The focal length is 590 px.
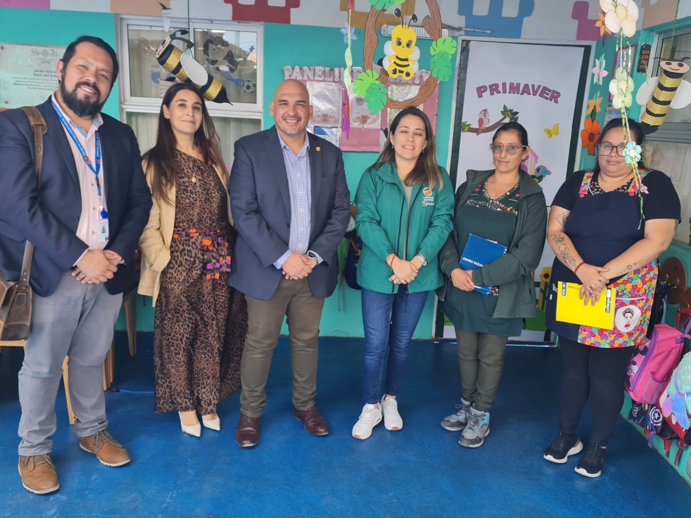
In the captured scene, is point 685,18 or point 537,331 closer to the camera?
point 685,18

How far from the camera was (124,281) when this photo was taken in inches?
96.9

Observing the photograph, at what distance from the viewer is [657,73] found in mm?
3237

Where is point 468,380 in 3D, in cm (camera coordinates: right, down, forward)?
(63, 62, 297)

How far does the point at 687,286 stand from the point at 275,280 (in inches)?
78.3

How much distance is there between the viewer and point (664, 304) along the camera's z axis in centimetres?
296

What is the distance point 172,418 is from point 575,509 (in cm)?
197

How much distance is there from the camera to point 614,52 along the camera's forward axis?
12.3ft

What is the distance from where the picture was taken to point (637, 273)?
2481mm

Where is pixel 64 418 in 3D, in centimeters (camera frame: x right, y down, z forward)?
(-143, 81, 296)

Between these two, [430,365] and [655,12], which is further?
[430,365]

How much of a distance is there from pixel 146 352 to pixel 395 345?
71.7 inches

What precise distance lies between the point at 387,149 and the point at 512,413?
1.63 meters

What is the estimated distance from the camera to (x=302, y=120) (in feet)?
8.60

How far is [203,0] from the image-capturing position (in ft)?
12.4

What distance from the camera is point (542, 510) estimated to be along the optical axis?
2.39 m

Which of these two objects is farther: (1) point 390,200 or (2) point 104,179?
(1) point 390,200

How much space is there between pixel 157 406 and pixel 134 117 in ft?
6.78

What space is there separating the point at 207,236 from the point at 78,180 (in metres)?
0.65

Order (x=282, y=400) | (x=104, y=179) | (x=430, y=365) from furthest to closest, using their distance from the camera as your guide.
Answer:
(x=430, y=365) → (x=282, y=400) → (x=104, y=179)

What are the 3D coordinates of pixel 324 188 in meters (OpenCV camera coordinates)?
(-0.10, -0.33, 2.73)

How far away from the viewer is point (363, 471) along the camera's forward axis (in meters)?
2.61

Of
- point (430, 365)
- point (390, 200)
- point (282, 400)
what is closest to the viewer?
point (390, 200)
